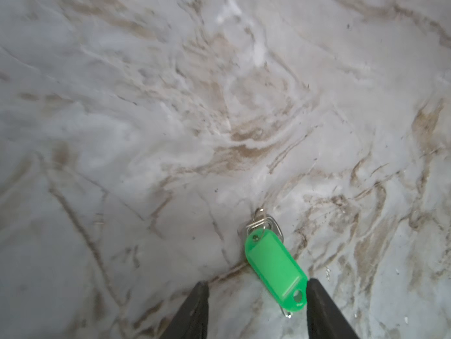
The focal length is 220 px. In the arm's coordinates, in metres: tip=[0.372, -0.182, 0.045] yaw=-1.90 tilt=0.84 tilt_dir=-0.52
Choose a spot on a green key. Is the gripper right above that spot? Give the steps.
Green key: pixel (274, 268)
Spot straight below the gripper: (241, 287)
Error right in the image ~ 0.018 m
Error up in the image ~ 0.009 m
Image right, in the arm's axes = (cos(yaw), sin(yaw)) = (cos(-1.90), sin(-1.90)) = (-0.323, -0.946)
Image up, in the arm's axes = (-sin(yaw), cos(yaw)) = (0.946, -0.323)
Move = error right * image right + error up * image up = 0.018 * (-0.323, -0.946) + 0.009 * (0.946, -0.323) = (0.003, -0.020) m
New position = tip + move = (0.372, -0.182) + (0.003, -0.020) = (0.375, -0.202) m
Distance to move = sqrt(0.003**2 + (-0.020)**2) = 0.02022 m
Lined up (within 0.02 m)? 0.02022 >= 0.02, so no
